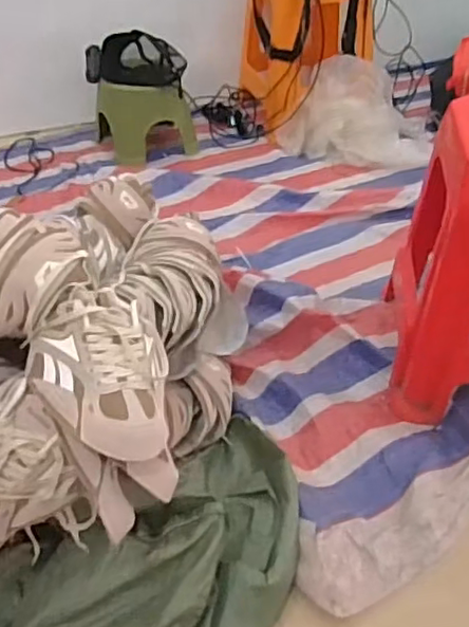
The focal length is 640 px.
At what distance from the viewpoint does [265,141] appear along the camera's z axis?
6.232 ft

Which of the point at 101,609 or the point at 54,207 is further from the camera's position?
the point at 54,207

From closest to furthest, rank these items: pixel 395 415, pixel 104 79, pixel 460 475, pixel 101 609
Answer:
pixel 101 609 → pixel 460 475 → pixel 395 415 → pixel 104 79

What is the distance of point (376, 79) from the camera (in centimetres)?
181.3

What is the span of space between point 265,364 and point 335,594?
0.444 m

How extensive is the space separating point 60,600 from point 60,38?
1.674 m

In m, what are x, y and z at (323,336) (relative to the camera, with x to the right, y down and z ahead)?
(0.170, 0.044, 1.211)

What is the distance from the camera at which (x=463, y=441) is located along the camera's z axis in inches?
43.13

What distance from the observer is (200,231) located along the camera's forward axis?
3.580 ft

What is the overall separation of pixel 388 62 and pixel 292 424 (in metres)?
1.256

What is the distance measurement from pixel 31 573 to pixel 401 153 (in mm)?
1396

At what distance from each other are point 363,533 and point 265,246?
2.419ft

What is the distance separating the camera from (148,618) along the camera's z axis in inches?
33.22

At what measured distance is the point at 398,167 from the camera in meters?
1.752

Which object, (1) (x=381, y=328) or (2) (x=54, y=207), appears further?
(2) (x=54, y=207)

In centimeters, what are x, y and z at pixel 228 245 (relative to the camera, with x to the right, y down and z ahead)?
(-1.3, -15.8, 149.6)

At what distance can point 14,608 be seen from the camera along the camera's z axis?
84.3cm

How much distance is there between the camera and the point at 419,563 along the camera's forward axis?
93.3 centimetres

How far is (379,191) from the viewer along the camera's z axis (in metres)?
1.556

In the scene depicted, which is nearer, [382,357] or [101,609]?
[101,609]

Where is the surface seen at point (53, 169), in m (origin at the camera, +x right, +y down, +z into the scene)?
(-0.500, -0.399, 1.799)

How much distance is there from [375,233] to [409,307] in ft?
1.365

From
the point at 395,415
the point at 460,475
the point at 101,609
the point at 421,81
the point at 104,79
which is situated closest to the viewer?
the point at 101,609
